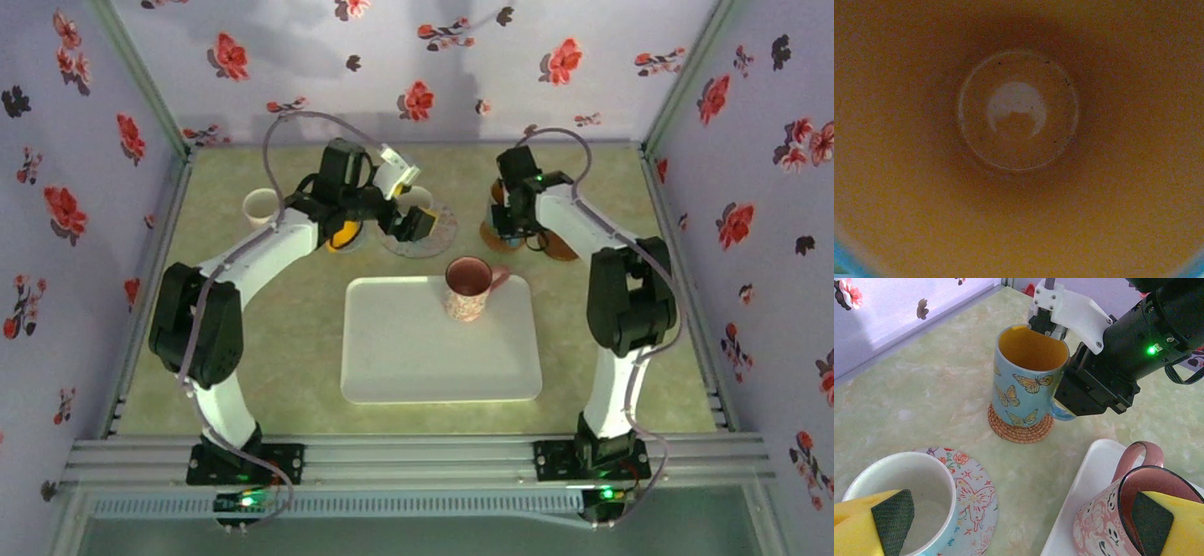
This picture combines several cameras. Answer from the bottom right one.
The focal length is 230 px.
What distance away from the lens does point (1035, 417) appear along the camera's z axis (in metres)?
0.302

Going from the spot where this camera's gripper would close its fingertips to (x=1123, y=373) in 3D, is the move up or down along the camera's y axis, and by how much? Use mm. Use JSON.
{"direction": "up", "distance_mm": 69}

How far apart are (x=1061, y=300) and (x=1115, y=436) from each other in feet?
0.834

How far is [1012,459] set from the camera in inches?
12.78

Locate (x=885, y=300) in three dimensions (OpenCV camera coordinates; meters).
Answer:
(-0.231, -0.200, 0.388)

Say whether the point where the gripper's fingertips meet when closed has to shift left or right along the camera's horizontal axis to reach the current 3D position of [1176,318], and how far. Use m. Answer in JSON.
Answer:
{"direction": "right", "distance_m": 0.108}

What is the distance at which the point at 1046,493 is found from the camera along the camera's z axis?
30.3 centimetres

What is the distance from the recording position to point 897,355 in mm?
409

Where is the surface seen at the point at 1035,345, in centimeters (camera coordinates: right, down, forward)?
(2.2, -9.2, 29.7)

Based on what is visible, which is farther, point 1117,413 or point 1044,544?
point 1044,544

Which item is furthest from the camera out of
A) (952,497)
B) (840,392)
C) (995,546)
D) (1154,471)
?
(840,392)

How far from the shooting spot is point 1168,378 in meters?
0.488

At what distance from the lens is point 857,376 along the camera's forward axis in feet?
1.212

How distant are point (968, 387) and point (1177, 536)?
35.7 cm

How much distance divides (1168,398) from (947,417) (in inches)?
16.66

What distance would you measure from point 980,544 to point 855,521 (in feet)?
0.721

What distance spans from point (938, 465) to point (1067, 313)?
173 mm

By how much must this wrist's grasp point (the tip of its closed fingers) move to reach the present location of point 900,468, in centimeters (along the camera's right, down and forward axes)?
(-10.8, 1.6, 10.8)

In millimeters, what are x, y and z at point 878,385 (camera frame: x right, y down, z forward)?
(-227, -50, 364)

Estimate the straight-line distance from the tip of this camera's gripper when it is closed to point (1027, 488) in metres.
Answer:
0.218

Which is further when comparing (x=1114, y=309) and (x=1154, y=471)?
(x=1114, y=309)

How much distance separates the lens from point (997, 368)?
0.854 ft

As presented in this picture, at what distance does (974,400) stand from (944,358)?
11.5 cm

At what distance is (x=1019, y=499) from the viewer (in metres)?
0.293

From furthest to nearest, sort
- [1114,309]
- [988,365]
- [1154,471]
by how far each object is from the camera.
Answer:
1. [1114,309]
2. [988,365]
3. [1154,471]

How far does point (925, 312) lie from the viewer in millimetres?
476

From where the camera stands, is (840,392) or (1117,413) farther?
(840,392)
